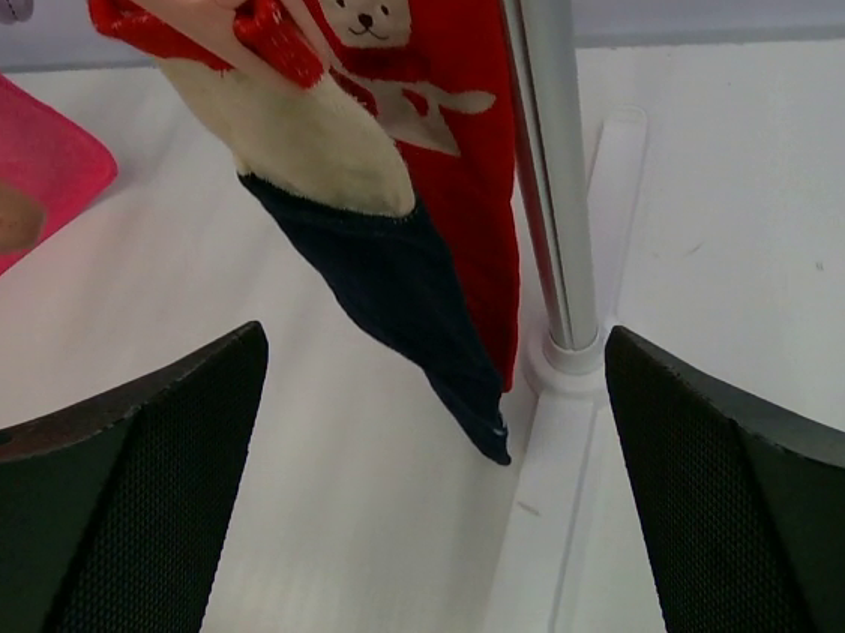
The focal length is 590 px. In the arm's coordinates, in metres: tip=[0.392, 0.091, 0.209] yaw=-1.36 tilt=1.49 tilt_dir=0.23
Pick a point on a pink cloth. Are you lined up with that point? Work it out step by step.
Pink cloth: at (17, 138)
Spot straight below the gripper: (515, 507)
Error right in the image ≈ -0.352 m
Error up in the image ≈ 0.262 m
Image right, in the arm's axes = (cos(yaw), sin(yaw)) = (cos(-1.36), sin(-1.36)) = (0.209, -0.978)
Image up, in the arm's axes = (-sin(yaw), cos(yaw)) = (0.978, 0.209)
Move = error right · image right + error up · image up = -0.352 · (0.209, -0.978) + 0.262 · (0.978, 0.209) = (0.183, 0.399) m
Goal = tip + move = (0.392, 0.091) + (0.183, 0.399) = (0.575, 0.490) m
Length of the move = √(0.183² + 0.399²) = 0.439 m
Lined up (within 0.02 m)? 0.439 ≥ 0.02, so no
